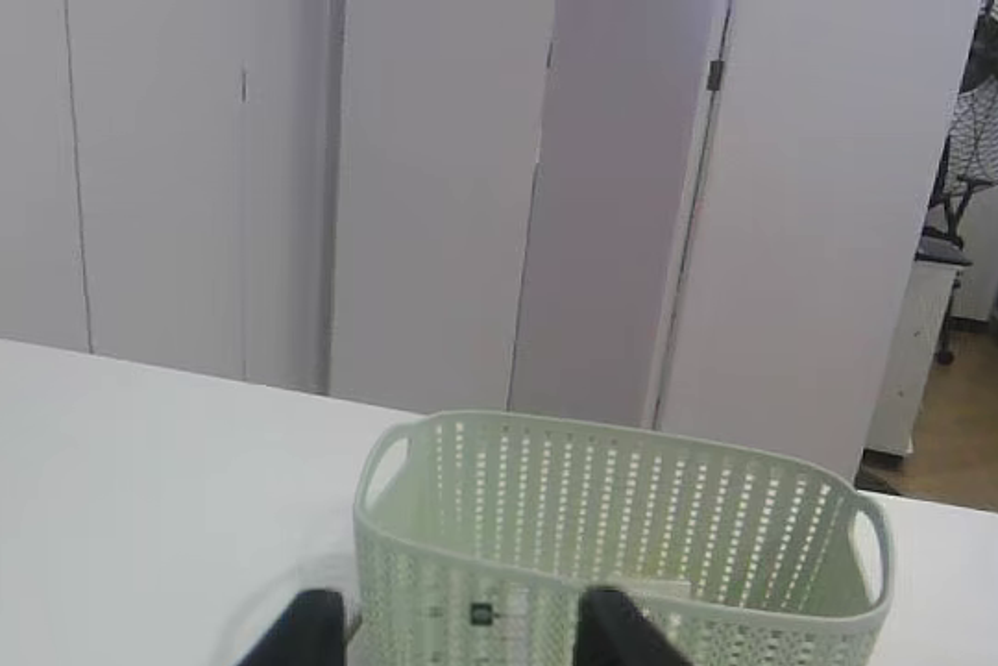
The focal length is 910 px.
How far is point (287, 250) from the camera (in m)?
1.607
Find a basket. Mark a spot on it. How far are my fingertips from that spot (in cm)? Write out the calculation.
Where the fingertips would meet: pixel (461, 653), depth ~ 12.0 cm
Basket: pixel (618, 572), depth ~ 48.0 cm
Forward = object depth - fingertip depth = 48.0 - 12.0 = 36.0 cm
Right of the fingertips ~ 9.0 cm
Down from the fingertips ~ 5.2 cm
Straight-line distance = sqrt(forward**2 + right**2 + down**2) = sqrt(36.0**2 + 9.0**2 + 5.2**2) = 37.5 cm
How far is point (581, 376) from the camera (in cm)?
175.8
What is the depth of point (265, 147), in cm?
145.8
